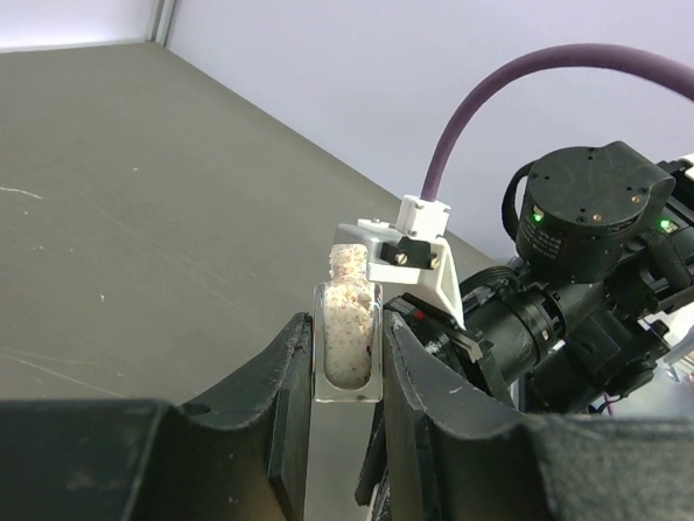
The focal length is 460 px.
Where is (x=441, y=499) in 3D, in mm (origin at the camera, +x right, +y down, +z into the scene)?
(12, 30, 56)

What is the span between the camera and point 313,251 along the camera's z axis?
0.53 metres

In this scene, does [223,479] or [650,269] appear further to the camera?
[650,269]

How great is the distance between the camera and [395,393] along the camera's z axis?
3.68 inches

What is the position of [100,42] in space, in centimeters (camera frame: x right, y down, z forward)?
(-36.9, -32.6, 67.7)

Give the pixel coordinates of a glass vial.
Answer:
[348, 318]

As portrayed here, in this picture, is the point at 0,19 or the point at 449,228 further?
the point at 449,228

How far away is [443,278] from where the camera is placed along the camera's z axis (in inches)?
9.36

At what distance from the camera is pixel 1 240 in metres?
0.35

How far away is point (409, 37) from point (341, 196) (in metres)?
0.25

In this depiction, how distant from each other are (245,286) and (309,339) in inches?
12.65

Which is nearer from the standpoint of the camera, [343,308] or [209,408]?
[209,408]

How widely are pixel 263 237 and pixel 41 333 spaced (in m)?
0.24

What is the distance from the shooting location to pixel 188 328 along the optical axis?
1.207 ft

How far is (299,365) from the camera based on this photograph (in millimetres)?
104

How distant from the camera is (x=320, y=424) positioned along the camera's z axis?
1.178 feet

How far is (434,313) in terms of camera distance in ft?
0.82

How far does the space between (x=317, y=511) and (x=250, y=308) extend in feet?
0.59
